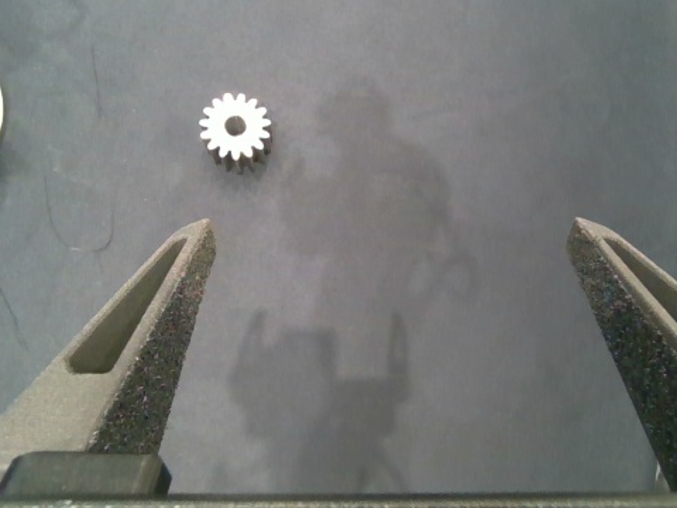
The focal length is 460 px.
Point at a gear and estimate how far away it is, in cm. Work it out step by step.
Pixel: (237, 136)
Edges: (222, 100), (252, 161)
Size in pixels = √((252 − 222)² + (161 − 100)²) = 68 px
True size ≈ 5.2 cm
Distance = focal length × true size ÷ size in pixels = 460 × 5.2 ÷ 68 = 35.2 cm
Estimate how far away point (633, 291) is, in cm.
9.6
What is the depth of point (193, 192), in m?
0.349
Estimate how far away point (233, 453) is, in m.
0.329
